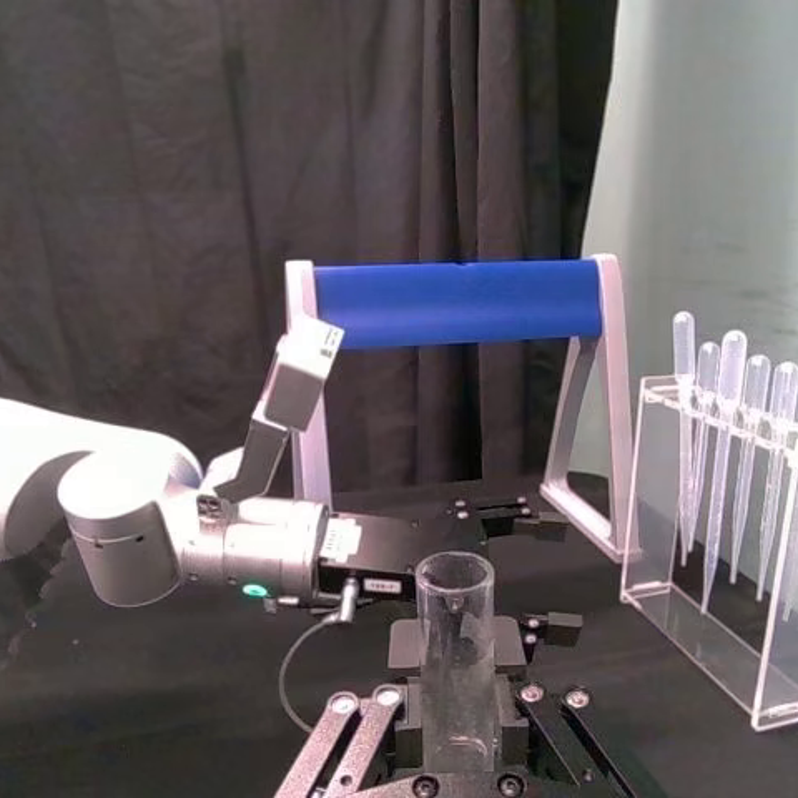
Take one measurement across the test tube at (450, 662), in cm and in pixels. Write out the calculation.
Real size ≈ 1.7 cm
Endpoints: (420, 663), (495, 661)
Size in pixels = √((495 - 420)² + (663 - 661)²) = 75 px
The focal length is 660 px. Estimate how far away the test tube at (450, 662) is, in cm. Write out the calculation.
Distance = focal length × real size / size in pixels = 660 × 1.7 / 75 = 15.0 cm
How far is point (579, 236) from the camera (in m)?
1.133
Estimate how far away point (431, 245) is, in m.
1.053
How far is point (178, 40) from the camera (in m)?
1.063
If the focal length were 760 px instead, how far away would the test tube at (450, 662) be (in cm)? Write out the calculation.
Distance = focal length × real size / size in pixels = 760 × 1.7 / 75 = 17.2 cm
